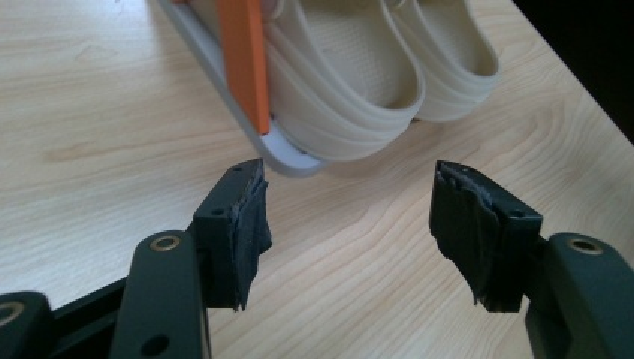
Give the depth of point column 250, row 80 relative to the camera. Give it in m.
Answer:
0.176
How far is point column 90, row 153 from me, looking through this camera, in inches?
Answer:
6.3
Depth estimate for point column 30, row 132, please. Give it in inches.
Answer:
6.0
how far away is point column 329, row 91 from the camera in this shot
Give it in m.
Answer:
0.167
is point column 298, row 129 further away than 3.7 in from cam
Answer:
Yes
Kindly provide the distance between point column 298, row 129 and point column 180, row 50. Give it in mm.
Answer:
98
